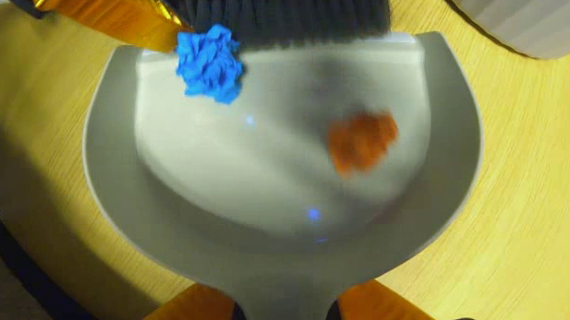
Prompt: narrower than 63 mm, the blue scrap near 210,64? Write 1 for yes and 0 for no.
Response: 1

